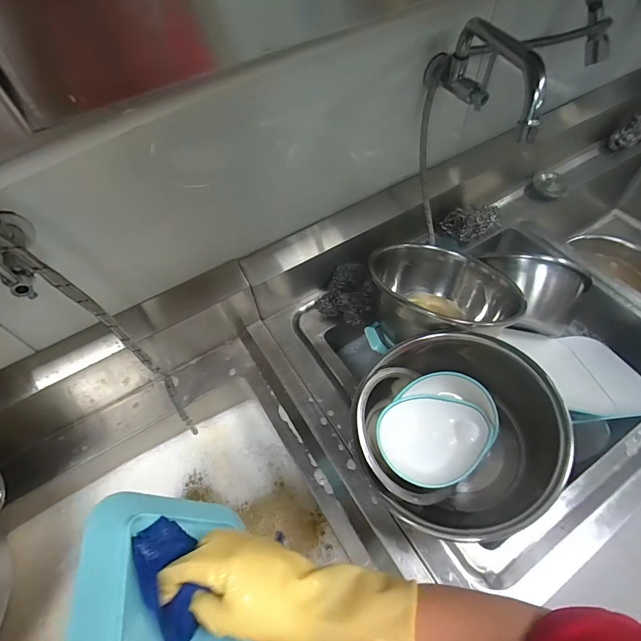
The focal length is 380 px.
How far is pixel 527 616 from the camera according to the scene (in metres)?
0.305

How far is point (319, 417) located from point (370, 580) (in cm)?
26.4

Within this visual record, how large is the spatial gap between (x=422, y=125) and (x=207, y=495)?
73.2cm

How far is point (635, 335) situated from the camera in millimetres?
747

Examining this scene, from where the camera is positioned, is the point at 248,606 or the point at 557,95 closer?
the point at 248,606

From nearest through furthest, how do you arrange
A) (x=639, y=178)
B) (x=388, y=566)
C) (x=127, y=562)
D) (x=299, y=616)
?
1. (x=299, y=616)
2. (x=127, y=562)
3. (x=388, y=566)
4. (x=639, y=178)

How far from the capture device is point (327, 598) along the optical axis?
33.7 centimetres

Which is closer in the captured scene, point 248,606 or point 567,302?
point 248,606

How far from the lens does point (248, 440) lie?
27.53 inches

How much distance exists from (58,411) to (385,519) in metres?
0.588

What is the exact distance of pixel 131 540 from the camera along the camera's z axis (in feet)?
1.279

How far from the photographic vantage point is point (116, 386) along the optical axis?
0.647m

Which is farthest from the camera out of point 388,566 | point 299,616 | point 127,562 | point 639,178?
point 639,178

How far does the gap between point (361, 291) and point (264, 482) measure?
38.5 centimetres

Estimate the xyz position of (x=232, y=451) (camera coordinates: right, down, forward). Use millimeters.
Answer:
(-161, 238, 690)

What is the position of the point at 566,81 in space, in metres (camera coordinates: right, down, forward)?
(0.764, -0.743, 1.179)

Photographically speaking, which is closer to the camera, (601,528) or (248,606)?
(248,606)

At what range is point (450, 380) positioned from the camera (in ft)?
1.733

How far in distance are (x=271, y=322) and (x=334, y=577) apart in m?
0.442

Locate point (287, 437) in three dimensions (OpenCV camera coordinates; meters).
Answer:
(-0.051, 0.184, 0.594)

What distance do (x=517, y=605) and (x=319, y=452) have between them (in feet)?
1.008

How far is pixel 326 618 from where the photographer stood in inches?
12.80

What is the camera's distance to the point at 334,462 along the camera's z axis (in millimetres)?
562
